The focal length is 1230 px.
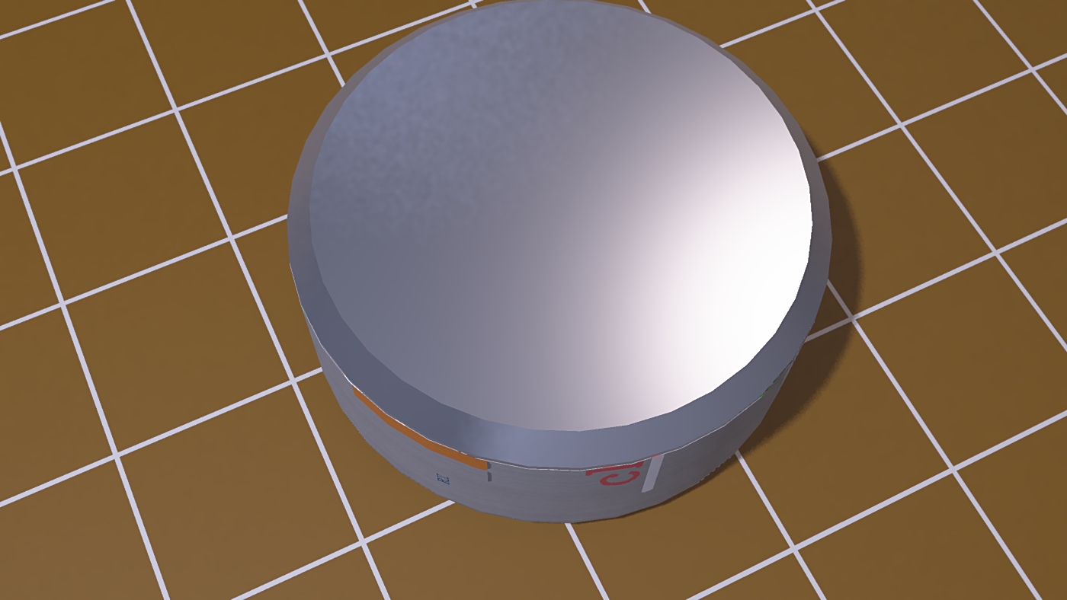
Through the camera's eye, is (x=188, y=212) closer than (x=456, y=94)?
No

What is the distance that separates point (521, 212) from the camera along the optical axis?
0.187 m

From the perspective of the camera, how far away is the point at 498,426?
172mm

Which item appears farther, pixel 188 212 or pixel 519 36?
pixel 188 212

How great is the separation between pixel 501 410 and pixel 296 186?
0.165 feet

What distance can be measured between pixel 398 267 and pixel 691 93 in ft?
0.184

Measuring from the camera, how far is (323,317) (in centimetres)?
18.1

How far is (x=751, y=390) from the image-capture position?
178 mm

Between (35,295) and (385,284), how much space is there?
0.250 feet

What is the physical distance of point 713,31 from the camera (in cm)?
24.8

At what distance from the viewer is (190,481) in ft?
0.667

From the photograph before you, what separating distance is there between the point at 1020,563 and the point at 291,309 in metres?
0.130

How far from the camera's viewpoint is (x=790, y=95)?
0.792ft

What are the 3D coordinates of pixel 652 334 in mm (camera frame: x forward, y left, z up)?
(179, -17, -5)

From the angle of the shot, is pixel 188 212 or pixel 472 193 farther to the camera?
pixel 188 212

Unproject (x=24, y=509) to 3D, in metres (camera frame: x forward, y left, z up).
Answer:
(0.201, 0.083, -0.034)

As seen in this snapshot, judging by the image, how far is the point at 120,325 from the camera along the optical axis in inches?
8.50

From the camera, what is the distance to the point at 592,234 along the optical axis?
186mm

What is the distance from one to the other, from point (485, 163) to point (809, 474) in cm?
7.5

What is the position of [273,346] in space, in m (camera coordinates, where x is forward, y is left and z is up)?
(0.215, 0.045, -0.008)

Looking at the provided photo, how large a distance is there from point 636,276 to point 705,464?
3.3 cm
